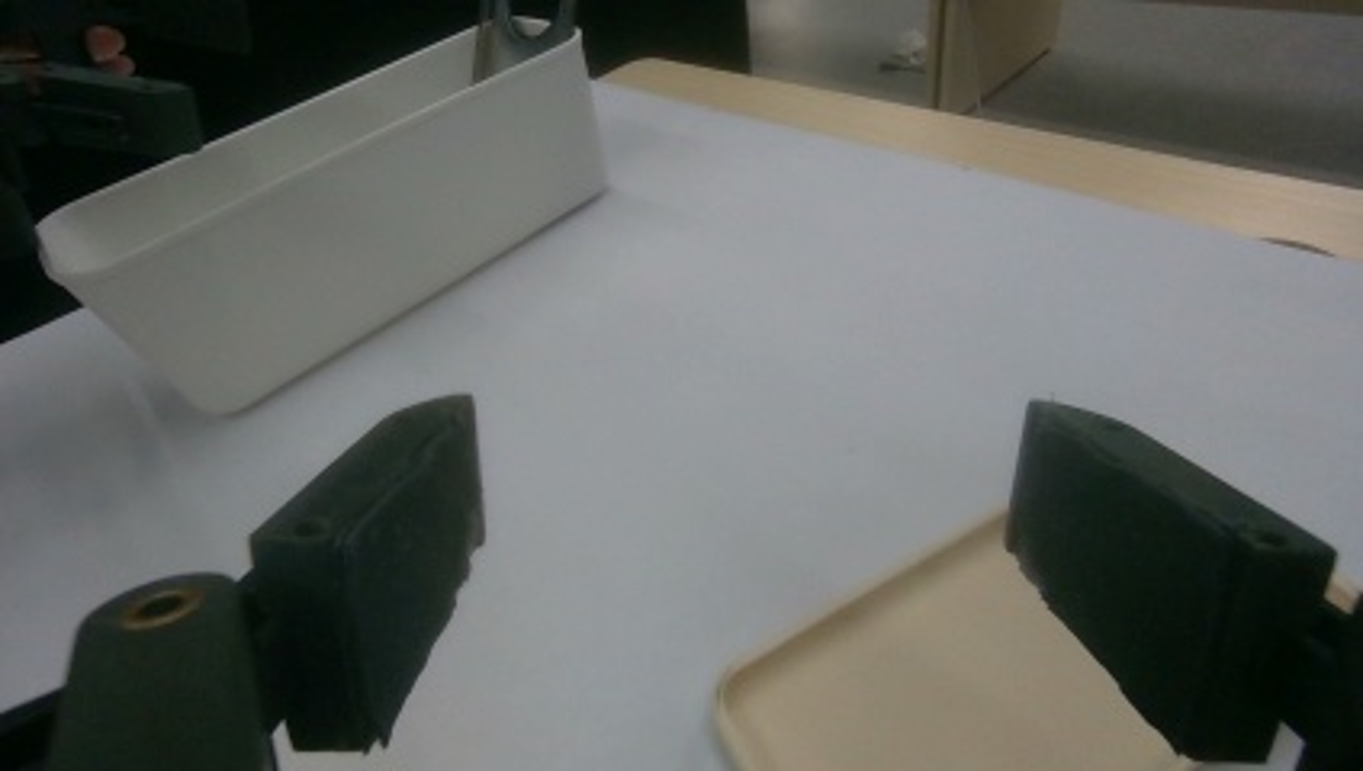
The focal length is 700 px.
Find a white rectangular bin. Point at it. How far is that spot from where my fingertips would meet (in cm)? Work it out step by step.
Where the fingertips would meet: pixel (735, 426), depth ≈ 11.2 cm
White rectangular bin: pixel (249, 255), depth ≈ 31.4 cm
Ahead = object depth - fingertip depth = 31.4 - 11.2 = 20.2 cm
Right of the fingertips ≈ -20.4 cm
Down from the fingertips ≈ -6.6 cm
Total distance = sqrt(ahead^2 + right^2 + down^2) = sqrt(20.2^2 + (-20.4)^2 + (-6.6)^2) = 29.5 cm
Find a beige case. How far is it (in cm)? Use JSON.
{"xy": [940, 679], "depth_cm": 20.0}
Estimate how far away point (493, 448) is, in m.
0.301
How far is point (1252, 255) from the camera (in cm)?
30.1
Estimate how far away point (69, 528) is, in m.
0.311
